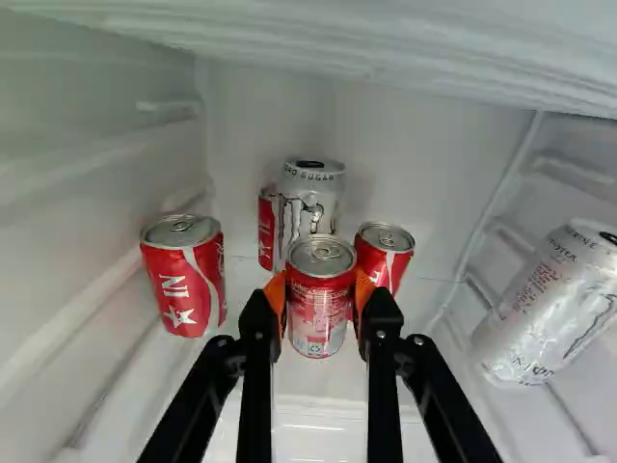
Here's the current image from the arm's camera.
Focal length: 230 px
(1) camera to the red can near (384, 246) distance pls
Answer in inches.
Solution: I'd estimate 8.2 in.
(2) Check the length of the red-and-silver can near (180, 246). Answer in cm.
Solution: I'd guess 10.8 cm.
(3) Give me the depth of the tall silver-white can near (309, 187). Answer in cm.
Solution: Roughly 19.0 cm.
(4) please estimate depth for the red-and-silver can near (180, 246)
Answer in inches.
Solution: 6.5 in or so.
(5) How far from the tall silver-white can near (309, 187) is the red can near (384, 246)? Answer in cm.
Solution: Straight line: 8.4 cm.
